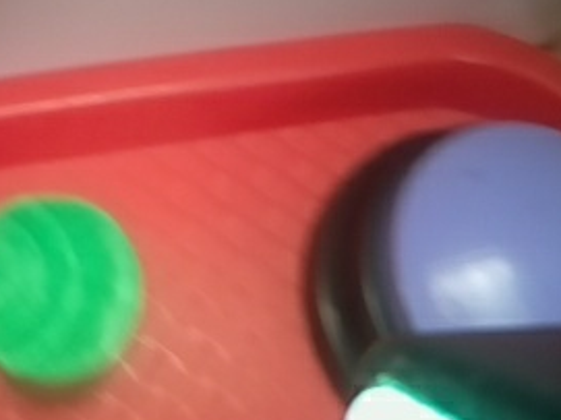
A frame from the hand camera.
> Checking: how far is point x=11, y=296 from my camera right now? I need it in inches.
3.9 in
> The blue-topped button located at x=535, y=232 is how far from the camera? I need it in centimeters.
15.7 cm
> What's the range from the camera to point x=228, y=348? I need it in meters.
0.166 m
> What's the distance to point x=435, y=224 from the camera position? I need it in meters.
0.153 m
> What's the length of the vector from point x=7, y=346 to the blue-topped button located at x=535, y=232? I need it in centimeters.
11.2 cm
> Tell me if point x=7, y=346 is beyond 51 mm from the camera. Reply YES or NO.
YES
